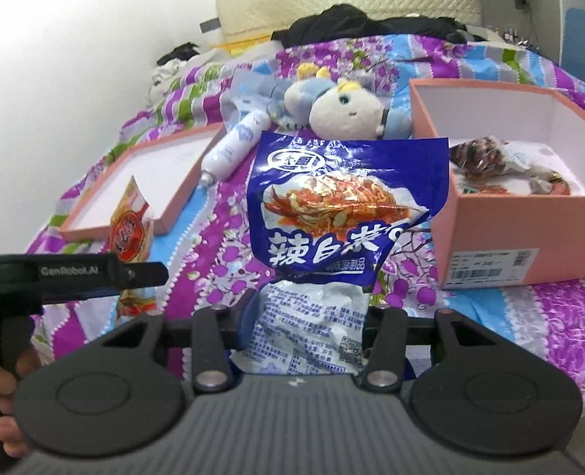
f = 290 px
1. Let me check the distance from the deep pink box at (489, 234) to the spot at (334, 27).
95.6 cm
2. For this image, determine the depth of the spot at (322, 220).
13.5 cm
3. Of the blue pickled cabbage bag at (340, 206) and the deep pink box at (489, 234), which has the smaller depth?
The blue pickled cabbage bag
